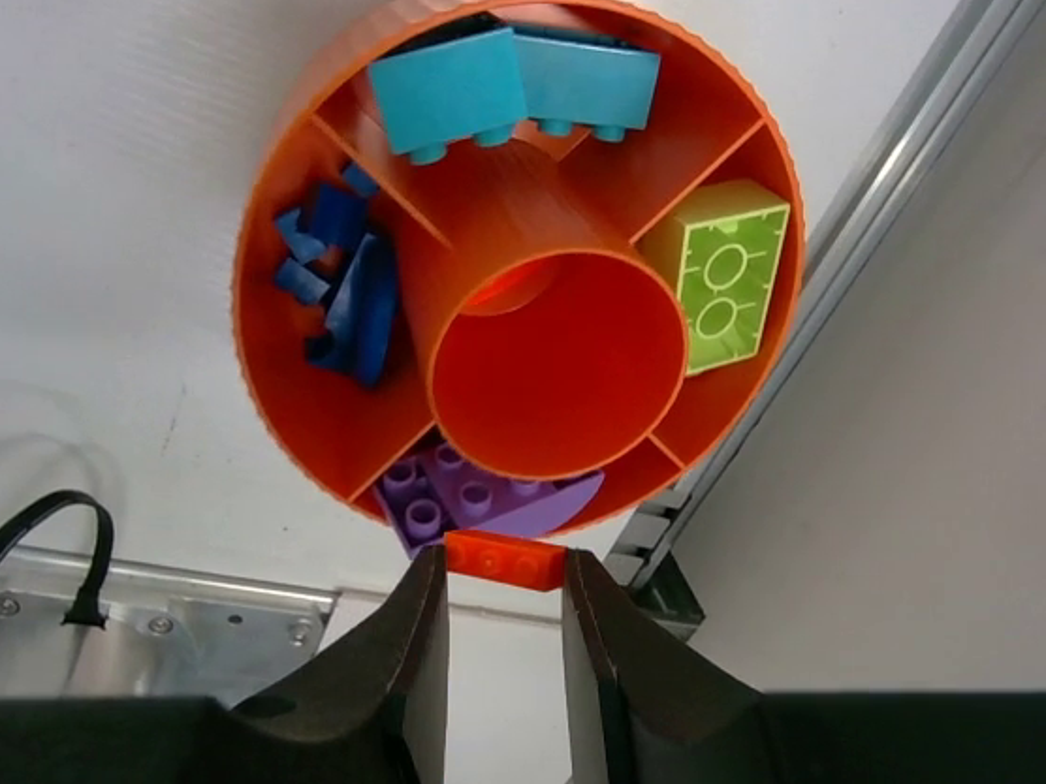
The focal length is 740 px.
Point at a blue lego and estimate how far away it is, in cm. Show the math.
Location: (446, 91)
Endpoints: (381, 111), (521, 72)
Span in pixels = sqrt((521 - 381)**2 + (111 - 72)**2) = 145 px
Real span ~ 3.1 cm
Distance from the camera = focal length * real span / span in pixels = 740 * 3.1 / 145 = 15.8 cm
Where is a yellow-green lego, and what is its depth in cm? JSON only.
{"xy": [715, 250], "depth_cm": 18.9}
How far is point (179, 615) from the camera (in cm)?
32.6
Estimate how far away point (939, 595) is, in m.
0.30
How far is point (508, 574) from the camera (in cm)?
14.1
